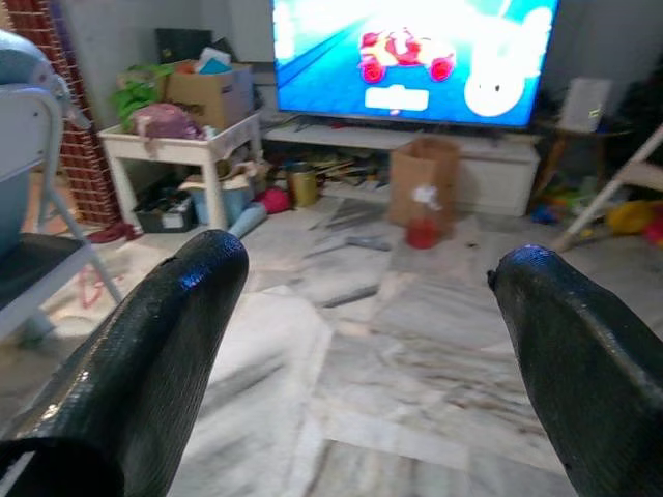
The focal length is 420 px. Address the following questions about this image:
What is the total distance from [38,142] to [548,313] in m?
0.943

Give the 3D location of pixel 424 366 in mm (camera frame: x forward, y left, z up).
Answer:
(1096, -242, -321)

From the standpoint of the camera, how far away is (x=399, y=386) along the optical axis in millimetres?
1039

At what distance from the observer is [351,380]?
1.056 meters

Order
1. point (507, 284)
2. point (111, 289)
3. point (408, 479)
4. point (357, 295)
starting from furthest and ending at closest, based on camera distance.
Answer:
point (357, 295) → point (111, 289) → point (408, 479) → point (507, 284)

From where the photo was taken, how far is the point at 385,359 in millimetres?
1113

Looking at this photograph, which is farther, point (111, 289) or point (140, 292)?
point (111, 289)

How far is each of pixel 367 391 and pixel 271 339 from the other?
0.314m

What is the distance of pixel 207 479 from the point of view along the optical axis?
849 millimetres

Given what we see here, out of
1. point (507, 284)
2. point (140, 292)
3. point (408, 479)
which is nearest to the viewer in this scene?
point (140, 292)

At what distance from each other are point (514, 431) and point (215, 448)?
656 mm

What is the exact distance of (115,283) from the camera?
1422 millimetres

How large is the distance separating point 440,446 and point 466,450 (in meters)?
0.054

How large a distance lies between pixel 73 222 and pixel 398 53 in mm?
1405

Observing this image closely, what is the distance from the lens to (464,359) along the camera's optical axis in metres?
1.114

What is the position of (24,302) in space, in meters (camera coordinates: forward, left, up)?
(0.759, 0.552, -0.108)

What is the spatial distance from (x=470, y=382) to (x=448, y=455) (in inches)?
8.44

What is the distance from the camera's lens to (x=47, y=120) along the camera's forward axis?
2.566 ft

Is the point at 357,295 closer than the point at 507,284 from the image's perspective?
No

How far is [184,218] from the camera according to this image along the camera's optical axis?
1.680 metres

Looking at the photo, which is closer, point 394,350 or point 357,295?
point 394,350

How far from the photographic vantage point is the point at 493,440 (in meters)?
0.915

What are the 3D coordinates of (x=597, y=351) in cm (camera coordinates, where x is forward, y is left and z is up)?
(6.6, -4.2, -1.7)
